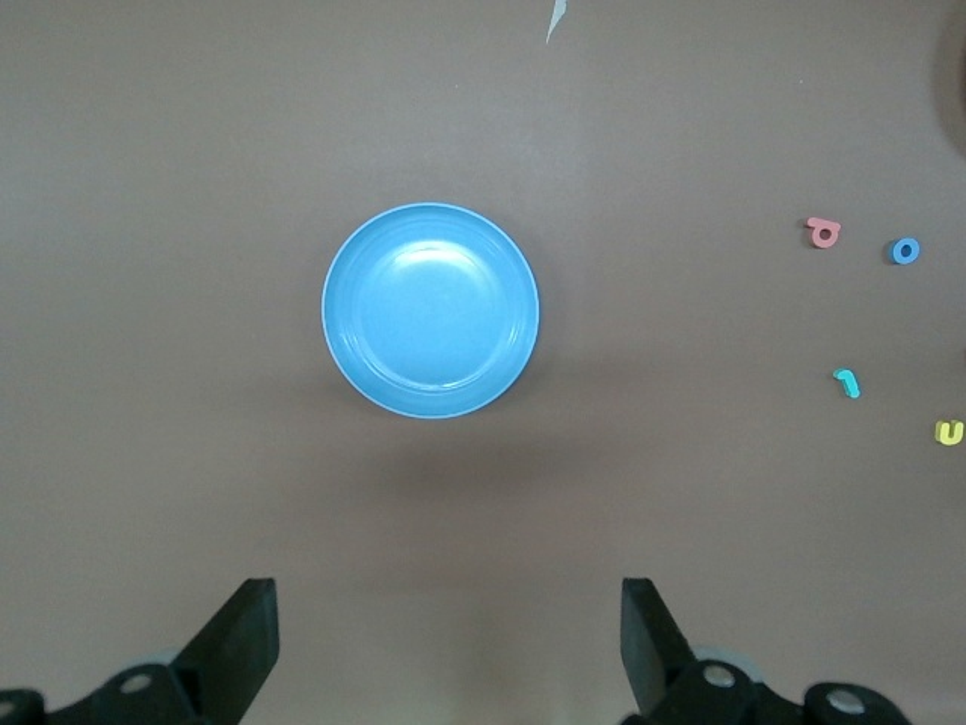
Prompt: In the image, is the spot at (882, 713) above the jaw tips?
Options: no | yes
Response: no

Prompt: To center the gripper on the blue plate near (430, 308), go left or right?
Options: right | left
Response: left

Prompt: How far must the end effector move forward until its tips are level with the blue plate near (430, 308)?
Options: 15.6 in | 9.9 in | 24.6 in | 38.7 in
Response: 15.6 in

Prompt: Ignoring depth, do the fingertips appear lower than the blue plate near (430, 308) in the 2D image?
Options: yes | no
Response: yes

